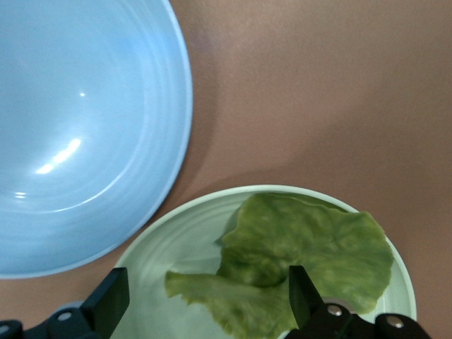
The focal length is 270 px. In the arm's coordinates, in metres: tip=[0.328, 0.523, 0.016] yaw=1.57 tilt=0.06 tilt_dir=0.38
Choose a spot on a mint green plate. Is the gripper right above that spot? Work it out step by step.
Mint green plate: pixel (178, 243)
Going straight down, the gripper lands at: (210, 262)
Offset right in the picture ~ -0.019 m
Offset up in the picture ~ 0.014 m
Picture right, in the arm's axes = (cos(yaw), sin(yaw)) = (cos(1.57), sin(1.57)) = (0.001, 1.000)
Picture up, in the arm's axes = (-sin(yaw), cos(yaw)) = (-1.000, 0.001)
Move = offset right * picture right + offset up * picture up = -0.019 * (0.001, 1.000) + 0.014 * (-1.000, 0.001) = (-0.014, -0.019) m
Goal = tip + move = (0.328, 0.523) + (-0.014, -0.019) = (0.314, 0.504) m
Length of the move = sqrt((-0.014)**2 + (-0.019)**2) = 0.024 m
Lined up (within 0.02 m)? 0.024 >= 0.02, so no
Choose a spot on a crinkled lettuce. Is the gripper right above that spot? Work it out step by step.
Crinkled lettuce: pixel (283, 229)
Going straight down, the gripper lands at: (210, 262)
Offset right in the picture ~ 0.045 m
Offset up in the picture ~ 0.023 m
Picture right, in the arm's axes = (cos(yaw), sin(yaw)) = (cos(1.57), sin(1.57)) = (0.001, 1.000)
Picture up, in the arm's axes = (-sin(yaw), cos(yaw)) = (-1.000, 0.001)
Move = offset right * picture right + offset up * picture up = 0.045 * (0.001, 1.000) + 0.023 * (-1.000, 0.001) = (-0.023, 0.045) m
Goal = tip + move = (0.328, 0.523) + (-0.023, 0.045) = (0.305, 0.568) m
Length of the move = sqrt((-0.023)**2 + 0.045**2) = 0.051 m
Lined up (within 0.02 m)? 0.051 >= 0.02, so no
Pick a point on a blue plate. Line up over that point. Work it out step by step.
Blue plate: pixel (96, 93)
Going straight down, the gripper lands at: (210, 262)
Offset right in the picture ~ -0.064 m
Offset up in the picture ~ 0.104 m
Picture right, in the arm's axes = (cos(yaw), sin(yaw)) = (cos(1.57), sin(1.57)) = (0.001, 1.000)
Picture up, in the arm's axes = (-sin(yaw), cos(yaw)) = (-1.000, 0.001)
Move = offset right * picture right + offset up * picture up = -0.064 * (0.001, 1.000) + 0.104 * (-1.000, 0.001) = (-0.104, -0.064) m
Goal = tip + move = (0.328, 0.523) + (-0.104, -0.064) = (0.224, 0.459) m
Length of the move = sqrt((-0.104)**2 + (-0.064)**2) = 0.122 m
Lined up to begin with (within 0.02 m)? 0.122 >= 0.02, so no
